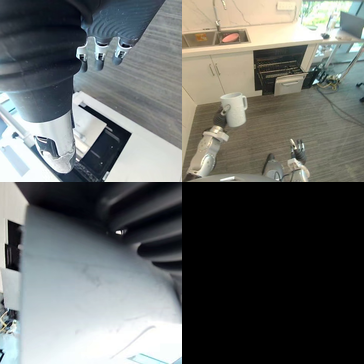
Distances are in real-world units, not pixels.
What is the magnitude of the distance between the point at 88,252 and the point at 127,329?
5.0 cm

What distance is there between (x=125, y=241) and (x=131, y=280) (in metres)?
0.02

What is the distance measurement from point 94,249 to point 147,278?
41 millimetres

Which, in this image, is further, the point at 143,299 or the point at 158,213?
the point at 143,299

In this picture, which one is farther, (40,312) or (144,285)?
(144,285)

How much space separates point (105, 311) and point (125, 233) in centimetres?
4.5

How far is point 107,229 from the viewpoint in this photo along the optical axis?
6.7cm

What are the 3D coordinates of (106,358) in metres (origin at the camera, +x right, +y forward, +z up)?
(0.008, 0.059, -0.045)

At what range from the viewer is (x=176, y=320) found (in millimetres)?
79

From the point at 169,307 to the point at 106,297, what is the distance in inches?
2.04

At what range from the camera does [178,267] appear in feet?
0.20

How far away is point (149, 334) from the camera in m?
0.07

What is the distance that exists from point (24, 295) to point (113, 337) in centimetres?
4.9

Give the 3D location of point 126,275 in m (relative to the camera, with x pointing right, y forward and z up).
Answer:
(0.022, 0.069, -0.002)

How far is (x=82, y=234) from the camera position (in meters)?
0.06

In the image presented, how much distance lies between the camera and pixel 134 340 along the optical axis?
0.213ft

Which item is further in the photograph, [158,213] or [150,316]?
[150,316]

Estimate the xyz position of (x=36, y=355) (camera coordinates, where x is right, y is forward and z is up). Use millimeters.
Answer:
(-21, 47, -33)

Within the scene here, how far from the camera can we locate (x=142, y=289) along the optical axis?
72 millimetres

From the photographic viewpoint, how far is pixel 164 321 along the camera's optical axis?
0.244ft

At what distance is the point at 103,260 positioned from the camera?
65mm
